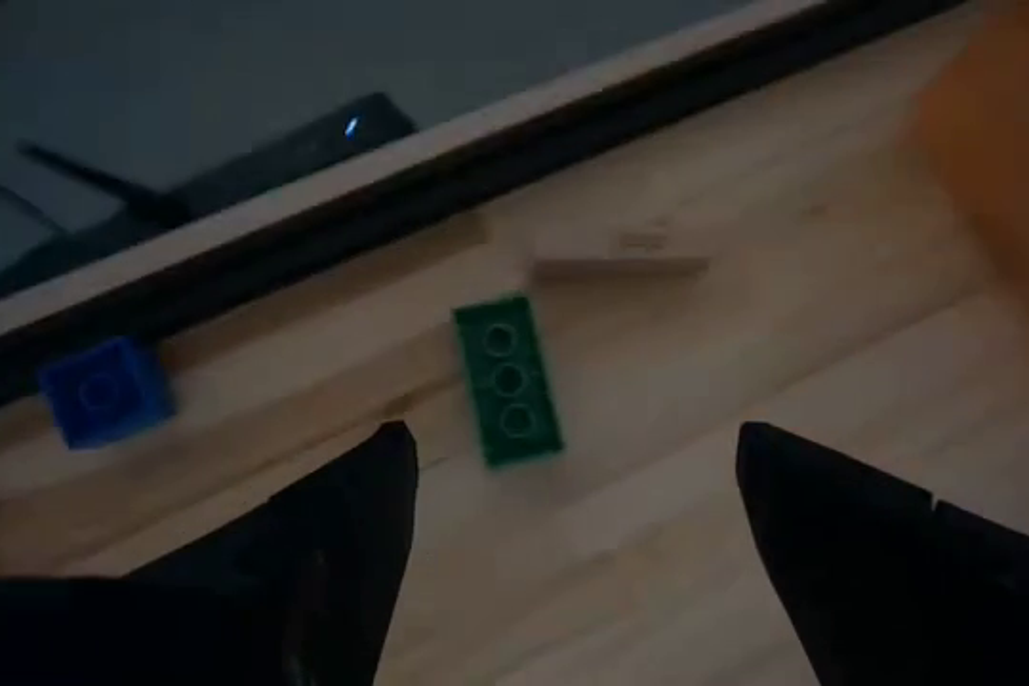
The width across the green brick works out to 3.0 centimeters.
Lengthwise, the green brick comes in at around 6.3 centimeters.
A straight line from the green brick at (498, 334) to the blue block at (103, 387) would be 14.8 centimeters long.
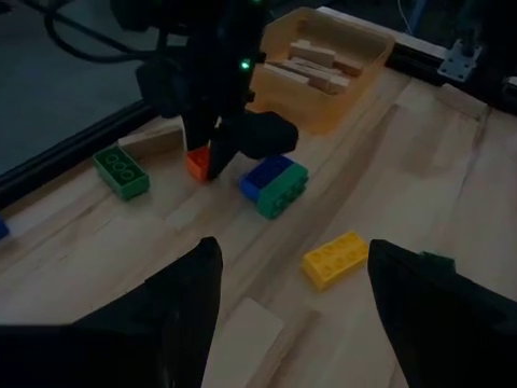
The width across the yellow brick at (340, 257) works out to 3.3 centimeters.
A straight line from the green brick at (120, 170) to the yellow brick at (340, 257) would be 24.5 centimeters long.
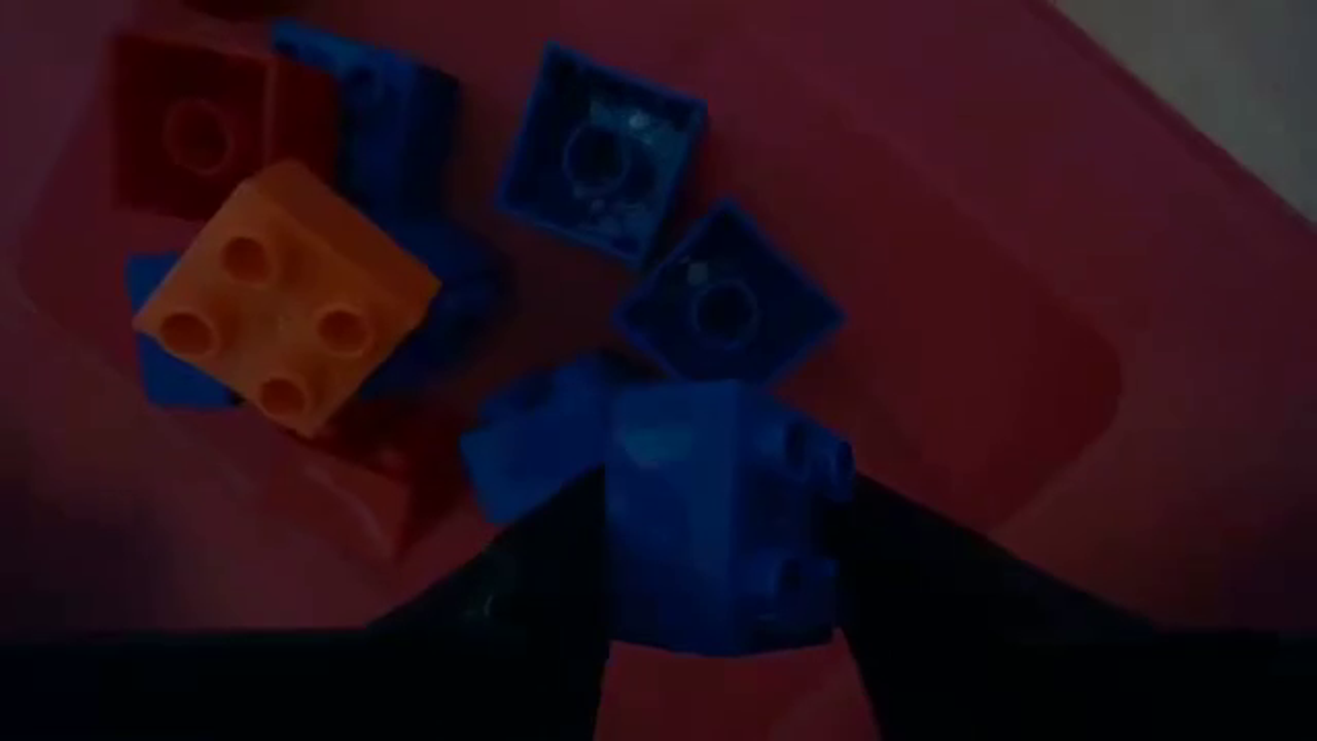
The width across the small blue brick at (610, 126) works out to 3.2 centimeters.
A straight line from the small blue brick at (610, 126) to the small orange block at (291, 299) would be 6.3 centimeters long.
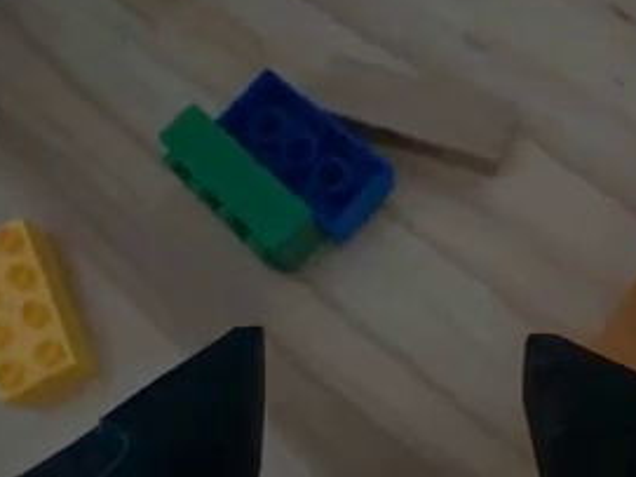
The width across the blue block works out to 3.0 centimeters.
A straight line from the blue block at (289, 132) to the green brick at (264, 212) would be 3.7 centimeters long.
